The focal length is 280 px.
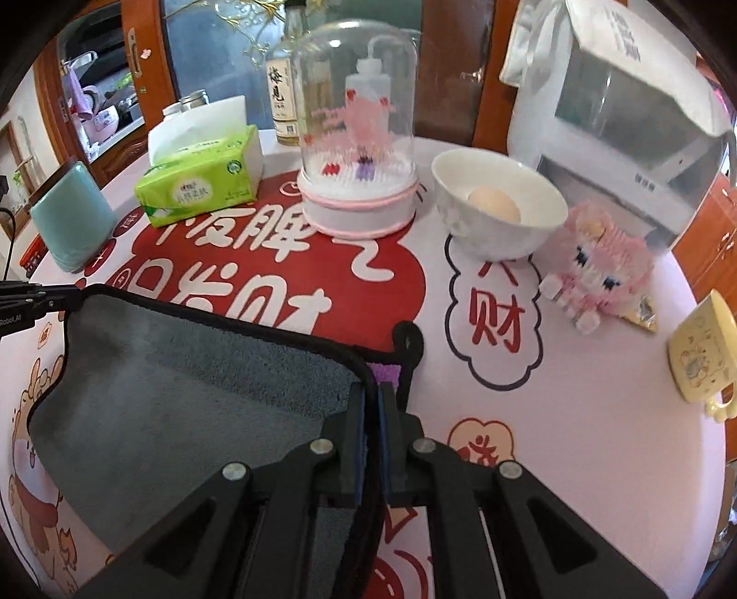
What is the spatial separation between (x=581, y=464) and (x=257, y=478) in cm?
18.8

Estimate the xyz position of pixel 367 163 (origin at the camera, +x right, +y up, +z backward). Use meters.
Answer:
(-0.002, 0.121, -0.200)

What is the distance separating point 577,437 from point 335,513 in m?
0.158

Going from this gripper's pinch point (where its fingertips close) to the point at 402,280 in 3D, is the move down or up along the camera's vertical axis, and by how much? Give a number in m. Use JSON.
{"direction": "up", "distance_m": 0.063}

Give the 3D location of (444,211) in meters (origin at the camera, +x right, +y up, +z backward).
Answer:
(0.055, 0.077, -0.193)

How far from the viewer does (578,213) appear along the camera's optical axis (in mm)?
155

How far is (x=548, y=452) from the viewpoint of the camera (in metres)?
0.134

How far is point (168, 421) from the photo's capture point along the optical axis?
5.22 inches

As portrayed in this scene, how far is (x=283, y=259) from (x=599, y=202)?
31.3cm

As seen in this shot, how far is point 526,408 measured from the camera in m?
0.151

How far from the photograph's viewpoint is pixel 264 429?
0.438ft

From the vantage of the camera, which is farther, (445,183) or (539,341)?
(445,183)

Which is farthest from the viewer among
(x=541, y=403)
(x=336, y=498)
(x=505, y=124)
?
(x=505, y=124)

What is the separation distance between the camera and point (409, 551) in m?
0.108

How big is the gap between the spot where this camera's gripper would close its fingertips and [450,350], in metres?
0.069

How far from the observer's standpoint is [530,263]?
21.8 cm

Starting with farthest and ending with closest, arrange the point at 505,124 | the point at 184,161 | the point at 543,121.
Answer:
1. the point at 505,124
2. the point at 184,161
3. the point at 543,121

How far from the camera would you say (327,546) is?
9.4 centimetres

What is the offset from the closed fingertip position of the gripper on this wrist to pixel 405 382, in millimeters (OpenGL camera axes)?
(18, 0, -21)

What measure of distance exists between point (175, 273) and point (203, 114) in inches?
6.66

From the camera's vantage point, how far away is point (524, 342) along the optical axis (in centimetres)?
17.7

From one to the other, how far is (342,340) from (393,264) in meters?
0.075

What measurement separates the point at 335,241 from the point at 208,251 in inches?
4.66

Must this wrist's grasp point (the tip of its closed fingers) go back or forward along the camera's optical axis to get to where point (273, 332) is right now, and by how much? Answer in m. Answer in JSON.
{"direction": "forward", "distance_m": 0.034}

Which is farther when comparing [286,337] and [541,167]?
[541,167]

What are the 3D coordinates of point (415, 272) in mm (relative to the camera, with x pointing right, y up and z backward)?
(34, 34, -209)

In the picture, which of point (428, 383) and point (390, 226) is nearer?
point (428, 383)
